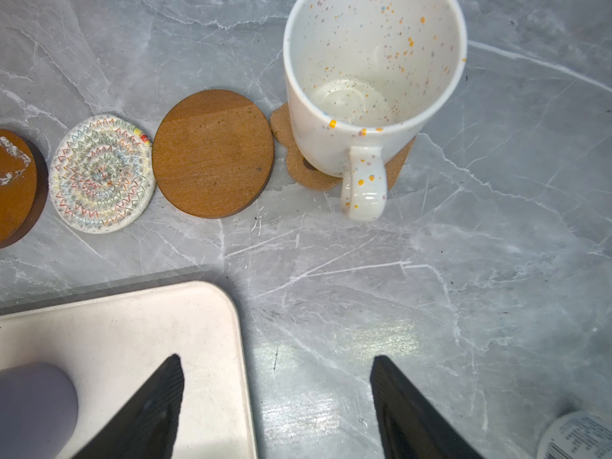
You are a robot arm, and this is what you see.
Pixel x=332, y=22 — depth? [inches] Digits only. 6.2
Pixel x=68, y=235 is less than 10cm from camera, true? No.
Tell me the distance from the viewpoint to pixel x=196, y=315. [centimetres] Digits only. 21.2
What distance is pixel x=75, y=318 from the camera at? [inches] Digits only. 8.3
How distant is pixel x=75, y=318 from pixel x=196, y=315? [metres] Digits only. 0.111
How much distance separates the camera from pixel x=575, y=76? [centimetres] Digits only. 23.6
